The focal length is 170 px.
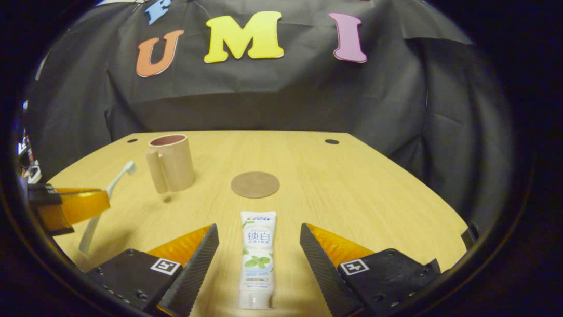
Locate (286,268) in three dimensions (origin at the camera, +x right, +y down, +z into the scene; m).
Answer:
(0.009, 0.131, 0.138)

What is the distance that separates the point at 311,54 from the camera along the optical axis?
533 millimetres

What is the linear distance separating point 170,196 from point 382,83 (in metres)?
0.804

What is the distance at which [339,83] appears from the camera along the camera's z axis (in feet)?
1.864

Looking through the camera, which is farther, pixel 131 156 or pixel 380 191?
pixel 131 156

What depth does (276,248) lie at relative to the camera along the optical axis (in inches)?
6.56

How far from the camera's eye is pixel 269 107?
2.062ft

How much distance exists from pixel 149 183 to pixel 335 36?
32.49 inches

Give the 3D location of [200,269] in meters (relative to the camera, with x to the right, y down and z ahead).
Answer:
(-0.051, 0.086, 0.077)

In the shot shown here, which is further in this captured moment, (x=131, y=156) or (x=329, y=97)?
(x=329, y=97)

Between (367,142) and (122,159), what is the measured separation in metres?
0.908

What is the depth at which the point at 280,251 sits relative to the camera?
162mm

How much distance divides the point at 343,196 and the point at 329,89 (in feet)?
1.648

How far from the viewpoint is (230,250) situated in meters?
0.157

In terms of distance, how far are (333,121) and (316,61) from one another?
0.938ft

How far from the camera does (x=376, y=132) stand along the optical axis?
618 mm

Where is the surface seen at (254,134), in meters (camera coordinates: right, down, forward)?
(-0.100, -0.101, 0.604)

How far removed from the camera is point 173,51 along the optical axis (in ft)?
1.661

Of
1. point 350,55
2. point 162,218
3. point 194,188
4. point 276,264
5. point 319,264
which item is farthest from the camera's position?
point 350,55

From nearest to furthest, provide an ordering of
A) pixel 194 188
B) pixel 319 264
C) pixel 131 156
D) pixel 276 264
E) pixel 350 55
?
1. pixel 319 264
2. pixel 276 264
3. pixel 194 188
4. pixel 131 156
5. pixel 350 55

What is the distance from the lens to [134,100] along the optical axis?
55.2cm

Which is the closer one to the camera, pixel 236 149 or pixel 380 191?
pixel 380 191

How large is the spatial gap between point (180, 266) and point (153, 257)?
0.062ft
